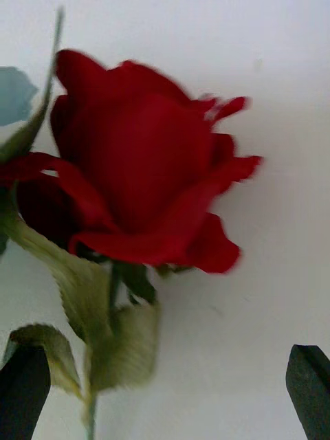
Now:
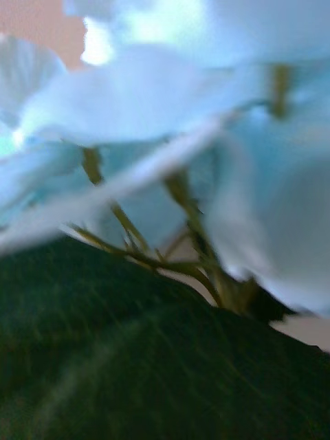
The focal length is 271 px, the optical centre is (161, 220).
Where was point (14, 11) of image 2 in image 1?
out of view
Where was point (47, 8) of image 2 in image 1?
out of view
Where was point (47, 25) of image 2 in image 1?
out of view
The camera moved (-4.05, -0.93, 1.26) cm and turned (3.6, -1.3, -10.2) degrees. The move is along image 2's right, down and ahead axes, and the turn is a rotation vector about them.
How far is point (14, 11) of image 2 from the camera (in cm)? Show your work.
Match in image 1: out of view, so can't triangulate
Estimated depth: about 13.2 cm
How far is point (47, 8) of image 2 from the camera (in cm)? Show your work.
Match in image 1: out of view, so can't triangulate
Estimated depth: about 13.1 cm
